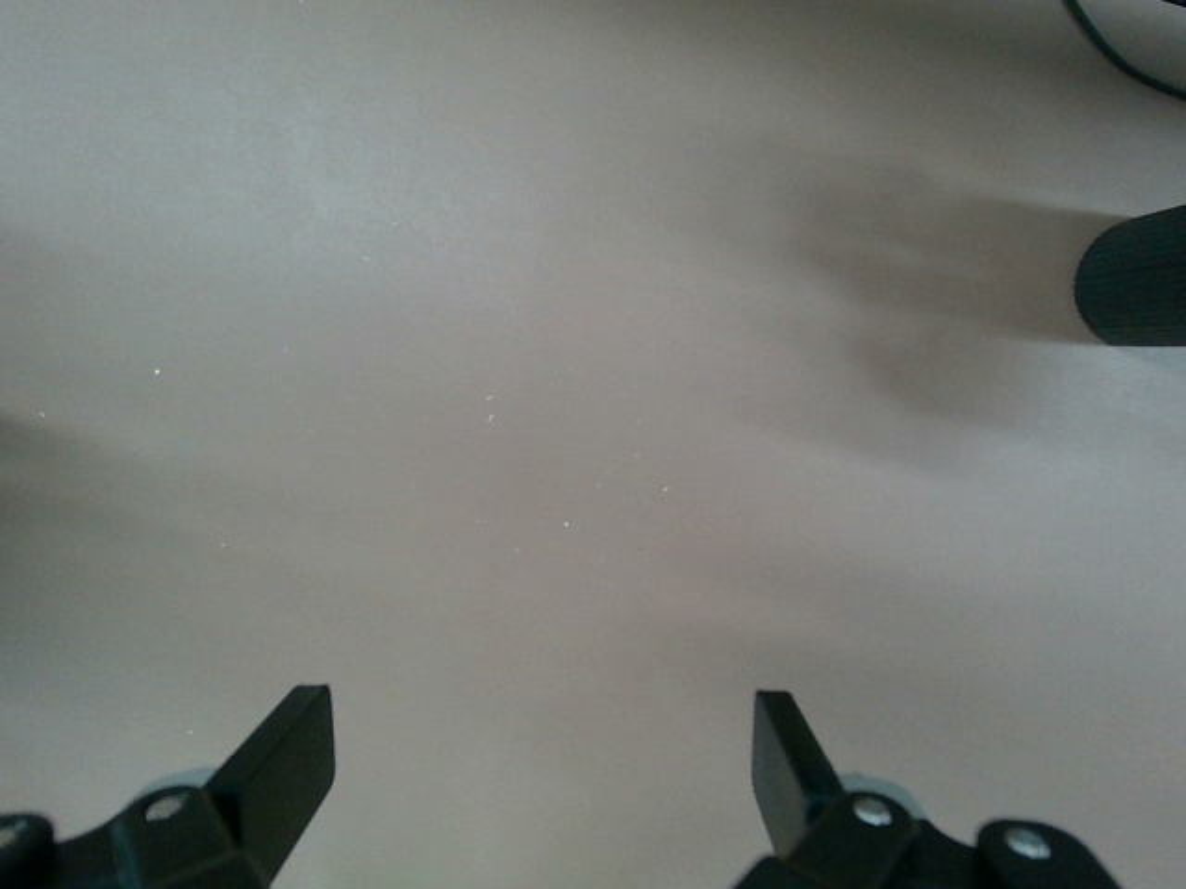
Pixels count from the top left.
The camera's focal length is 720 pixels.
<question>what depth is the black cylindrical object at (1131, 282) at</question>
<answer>47.0 cm.</answer>
